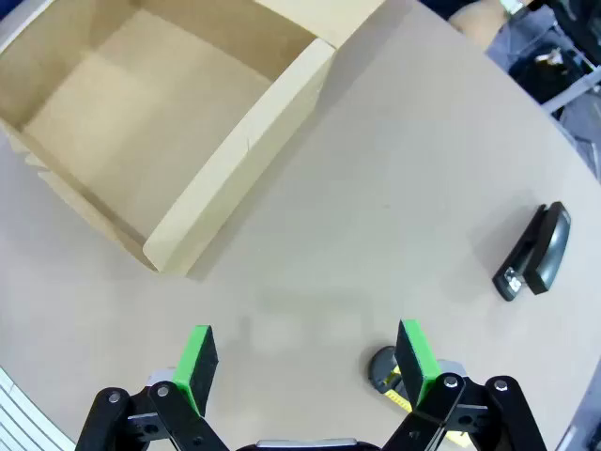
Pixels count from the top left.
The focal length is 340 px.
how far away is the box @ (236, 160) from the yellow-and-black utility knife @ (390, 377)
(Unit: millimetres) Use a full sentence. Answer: The segment joining the yellow-and-black utility knife @ (390, 377) and the box @ (236, 160) has a length of 202 mm.
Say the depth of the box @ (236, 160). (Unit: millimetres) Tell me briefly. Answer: The box @ (236, 160) sits 180 mm from the camera.
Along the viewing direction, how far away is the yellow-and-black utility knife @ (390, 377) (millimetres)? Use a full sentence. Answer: The z-distance from the camera to the yellow-and-black utility knife @ (390, 377) is 251 mm.
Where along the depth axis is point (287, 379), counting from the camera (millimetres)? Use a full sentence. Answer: The estimated depth of point (287, 379) from the camera is 250 mm.
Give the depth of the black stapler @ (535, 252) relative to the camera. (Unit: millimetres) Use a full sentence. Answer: In this image, the depth of the black stapler @ (535, 252) is roughly 259 mm.
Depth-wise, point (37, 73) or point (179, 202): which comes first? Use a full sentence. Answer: Checking point (37, 73) against point (179, 202), the one with less depth is point (179, 202).
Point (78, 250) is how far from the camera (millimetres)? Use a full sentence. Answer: In this image, the depth of point (78, 250) is roughly 239 mm.
